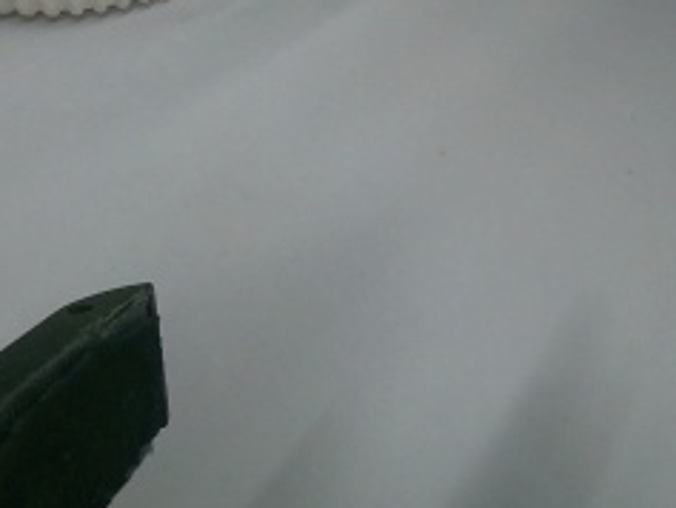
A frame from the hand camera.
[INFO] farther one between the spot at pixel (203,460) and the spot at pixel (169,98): the spot at pixel (169,98)
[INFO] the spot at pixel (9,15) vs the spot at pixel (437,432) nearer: the spot at pixel (437,432)
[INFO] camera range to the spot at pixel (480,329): 0.153 meters
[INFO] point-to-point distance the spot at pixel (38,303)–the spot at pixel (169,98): 0.077 meters
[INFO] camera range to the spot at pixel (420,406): 0.140 meters
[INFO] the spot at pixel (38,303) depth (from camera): 0.153 meters
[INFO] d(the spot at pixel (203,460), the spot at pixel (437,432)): 0.050 meters
